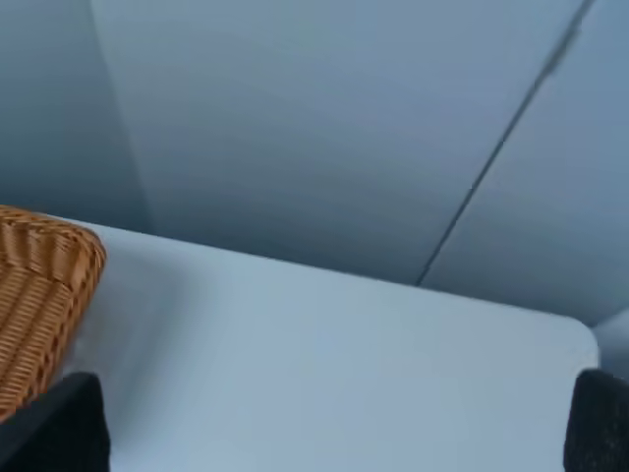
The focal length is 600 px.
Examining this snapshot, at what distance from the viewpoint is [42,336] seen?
21.12 inches

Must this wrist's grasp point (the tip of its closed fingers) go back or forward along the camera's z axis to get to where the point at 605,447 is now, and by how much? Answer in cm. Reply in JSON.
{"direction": "back", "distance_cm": 2.4}

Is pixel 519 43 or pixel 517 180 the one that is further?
pixel 517 180

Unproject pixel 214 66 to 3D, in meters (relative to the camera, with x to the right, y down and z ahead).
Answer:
(-0.087, -0.146, 0.514)

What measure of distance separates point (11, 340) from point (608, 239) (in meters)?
0.56

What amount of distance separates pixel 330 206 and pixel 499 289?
0.23 metres

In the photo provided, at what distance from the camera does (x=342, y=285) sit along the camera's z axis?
1.959 ft

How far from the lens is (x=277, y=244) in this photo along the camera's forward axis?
75.4 centimetres

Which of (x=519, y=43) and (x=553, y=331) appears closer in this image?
(x=519, y=43)

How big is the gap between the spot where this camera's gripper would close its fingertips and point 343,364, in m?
0.45

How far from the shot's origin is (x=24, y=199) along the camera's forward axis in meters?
0.82

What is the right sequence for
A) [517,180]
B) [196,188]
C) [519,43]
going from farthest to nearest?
[196,188] > [517,180] > [519,43]

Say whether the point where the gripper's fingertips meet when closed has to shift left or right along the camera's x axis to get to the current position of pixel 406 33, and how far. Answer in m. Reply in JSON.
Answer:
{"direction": "right", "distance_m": 0.063}

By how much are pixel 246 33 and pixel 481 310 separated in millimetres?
344

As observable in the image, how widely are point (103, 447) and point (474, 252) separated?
600 millimetres

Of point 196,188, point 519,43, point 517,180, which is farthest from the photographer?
point 196,188

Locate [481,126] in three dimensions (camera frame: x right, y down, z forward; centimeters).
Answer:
(13.7, -9.2, 50.2)

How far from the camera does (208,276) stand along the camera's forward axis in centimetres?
58.7

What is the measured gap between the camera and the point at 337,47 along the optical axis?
466 mm

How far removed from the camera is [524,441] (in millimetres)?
549

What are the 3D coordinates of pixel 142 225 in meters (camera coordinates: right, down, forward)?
(-0.232, -0.015, 0.798)

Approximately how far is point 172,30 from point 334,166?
194 millimetres

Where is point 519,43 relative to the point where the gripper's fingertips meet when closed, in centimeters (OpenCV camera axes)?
(14.0, -16.6, 30.6)

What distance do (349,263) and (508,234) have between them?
0.690 feet

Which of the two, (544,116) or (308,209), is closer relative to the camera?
(544,116)

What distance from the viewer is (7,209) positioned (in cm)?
54.4

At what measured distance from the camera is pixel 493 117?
49.1cm
